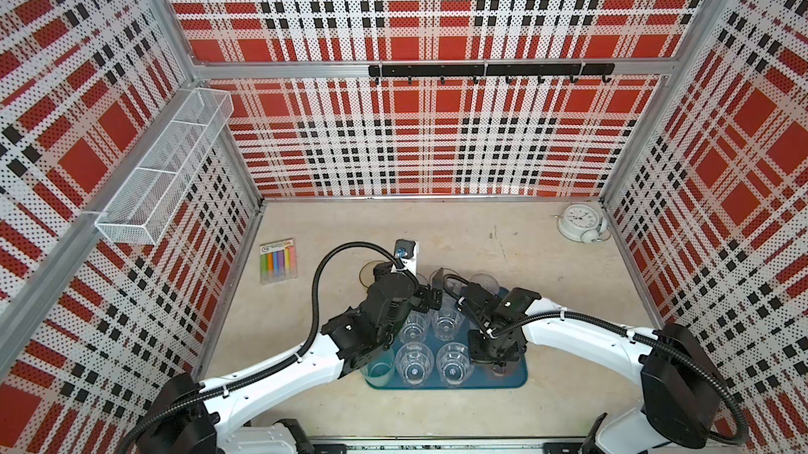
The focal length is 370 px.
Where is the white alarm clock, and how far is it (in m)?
(579, 222), 1.113 m
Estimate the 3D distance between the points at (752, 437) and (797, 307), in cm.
29.5
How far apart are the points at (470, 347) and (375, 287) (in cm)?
29.1
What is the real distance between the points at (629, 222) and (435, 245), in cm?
61.7
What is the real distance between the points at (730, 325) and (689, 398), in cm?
50.5
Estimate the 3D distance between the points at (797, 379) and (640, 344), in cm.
44.8
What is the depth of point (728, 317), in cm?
79.4
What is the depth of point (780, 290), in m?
0.68
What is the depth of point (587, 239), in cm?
107.5
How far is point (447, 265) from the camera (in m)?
1.07
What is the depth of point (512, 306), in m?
0.60
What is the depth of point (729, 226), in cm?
78.2
